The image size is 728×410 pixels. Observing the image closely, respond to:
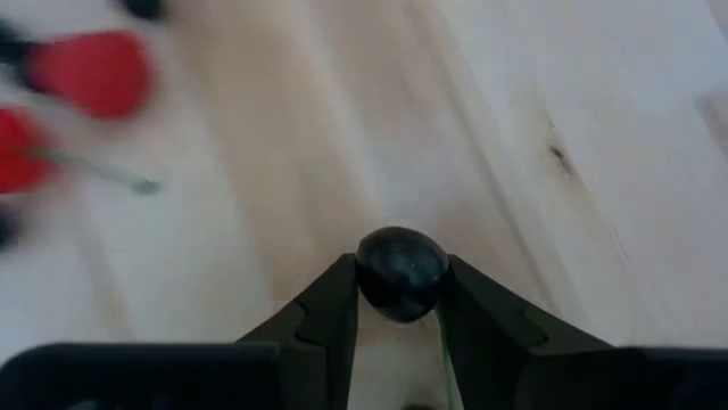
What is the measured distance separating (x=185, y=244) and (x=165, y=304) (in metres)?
0.019

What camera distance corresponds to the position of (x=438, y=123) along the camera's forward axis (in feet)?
0.392

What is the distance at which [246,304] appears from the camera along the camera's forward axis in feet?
0.364

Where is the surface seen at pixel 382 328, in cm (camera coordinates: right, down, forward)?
(0.5, 3.7, 11.2)

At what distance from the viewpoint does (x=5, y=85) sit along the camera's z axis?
115mm

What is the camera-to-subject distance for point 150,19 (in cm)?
11.6

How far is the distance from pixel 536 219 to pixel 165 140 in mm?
120

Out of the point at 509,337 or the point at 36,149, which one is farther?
the point at 36,149

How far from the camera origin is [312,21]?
0.399 ft

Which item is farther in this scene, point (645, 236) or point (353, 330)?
point (645, 236)

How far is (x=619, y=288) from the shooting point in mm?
116

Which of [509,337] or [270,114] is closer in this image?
[509,337]

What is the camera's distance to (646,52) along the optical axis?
4.92 inches

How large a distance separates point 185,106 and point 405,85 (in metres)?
0.071

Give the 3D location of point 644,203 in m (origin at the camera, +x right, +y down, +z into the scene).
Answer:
(0.091, -0.001, 0.119)

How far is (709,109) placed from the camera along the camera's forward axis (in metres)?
0.124

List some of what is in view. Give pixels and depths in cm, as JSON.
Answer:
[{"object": "dark berry", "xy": [400, 271], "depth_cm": 8.9}]

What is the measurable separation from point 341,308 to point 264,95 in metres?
0.078
